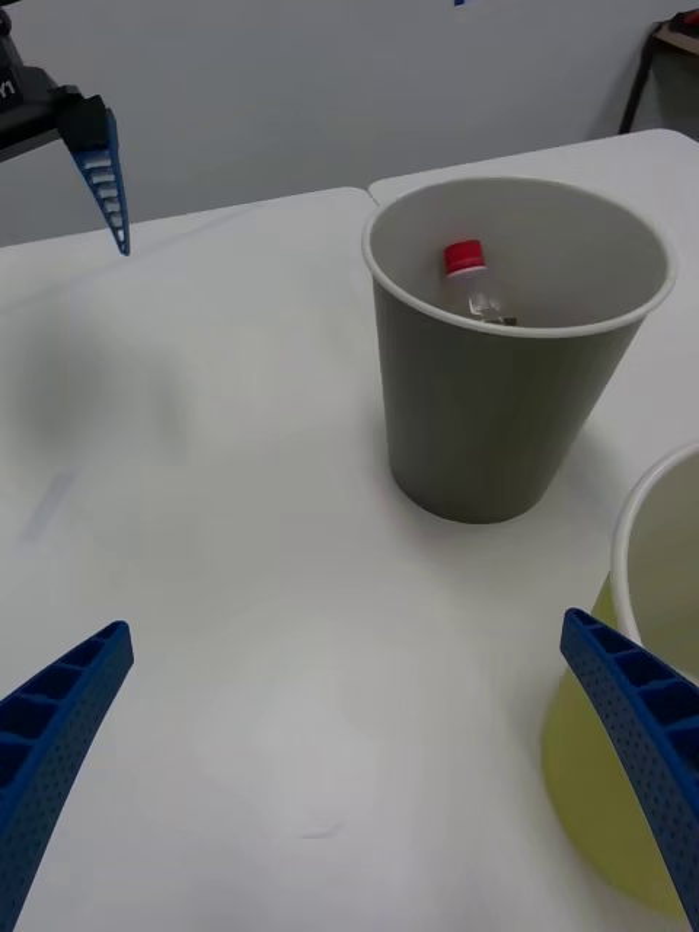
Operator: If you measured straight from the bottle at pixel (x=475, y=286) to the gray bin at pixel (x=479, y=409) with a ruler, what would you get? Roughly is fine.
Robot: The distance is about 5 in.
